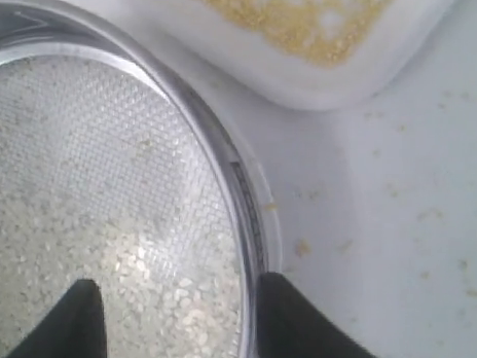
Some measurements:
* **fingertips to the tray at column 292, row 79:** 10.7cm
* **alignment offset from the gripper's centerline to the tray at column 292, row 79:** 4.6cm to the right; 4.9cm up
